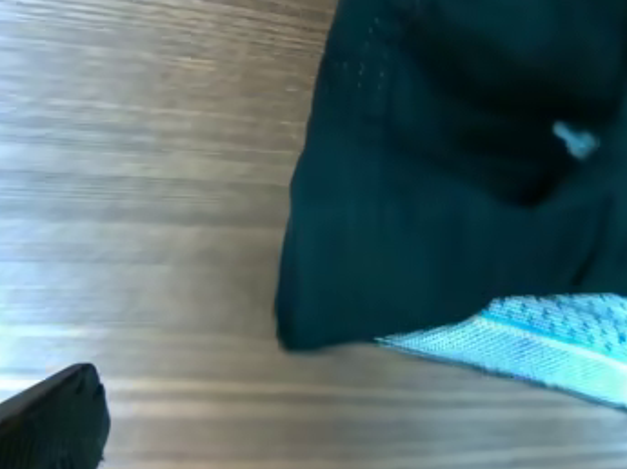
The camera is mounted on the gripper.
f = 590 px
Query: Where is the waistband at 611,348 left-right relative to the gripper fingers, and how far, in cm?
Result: About 8.8 cm right.
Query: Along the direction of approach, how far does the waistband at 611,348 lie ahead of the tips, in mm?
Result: It's 115 mm.
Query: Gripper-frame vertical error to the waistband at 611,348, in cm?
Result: Go 9.3 cm down.
